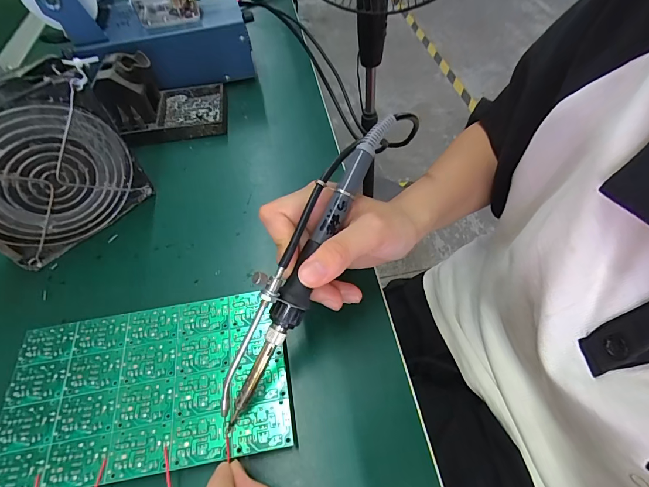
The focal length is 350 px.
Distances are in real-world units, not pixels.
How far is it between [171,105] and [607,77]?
40.4 cm

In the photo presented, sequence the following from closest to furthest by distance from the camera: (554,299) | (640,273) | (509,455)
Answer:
(640,273), (554,299), (509,455)

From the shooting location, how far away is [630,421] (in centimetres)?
17.9

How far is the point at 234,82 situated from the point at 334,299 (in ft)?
1.092

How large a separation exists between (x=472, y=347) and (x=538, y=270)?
0.435 ft

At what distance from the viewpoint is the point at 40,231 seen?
277mm

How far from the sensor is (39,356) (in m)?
0.236

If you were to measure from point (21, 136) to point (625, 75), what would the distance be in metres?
0.365

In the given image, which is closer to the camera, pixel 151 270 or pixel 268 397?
pixel 268 397

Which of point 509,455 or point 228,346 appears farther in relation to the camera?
point 509,455

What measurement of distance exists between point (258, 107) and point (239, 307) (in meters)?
0.261

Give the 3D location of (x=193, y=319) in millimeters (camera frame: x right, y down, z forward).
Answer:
(-92, 53, 247)

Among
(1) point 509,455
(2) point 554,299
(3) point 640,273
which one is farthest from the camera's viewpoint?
(1) point 509,455

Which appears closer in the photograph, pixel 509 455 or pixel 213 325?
pixel 213 325

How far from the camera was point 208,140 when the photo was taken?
0.379 meters

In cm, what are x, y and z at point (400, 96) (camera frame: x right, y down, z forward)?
(34.7, -67.0, 162.1)

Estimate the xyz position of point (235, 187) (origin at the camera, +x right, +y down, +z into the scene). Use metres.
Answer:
(-0.087, -0.054, 0.345)

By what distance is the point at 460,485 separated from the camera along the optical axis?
273 millimetres

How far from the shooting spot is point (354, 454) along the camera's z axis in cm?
21.2

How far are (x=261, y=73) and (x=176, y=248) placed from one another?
0.913 feet

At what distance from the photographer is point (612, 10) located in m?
0.187

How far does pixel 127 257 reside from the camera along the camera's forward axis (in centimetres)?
29.6

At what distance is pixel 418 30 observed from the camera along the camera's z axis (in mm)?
2082
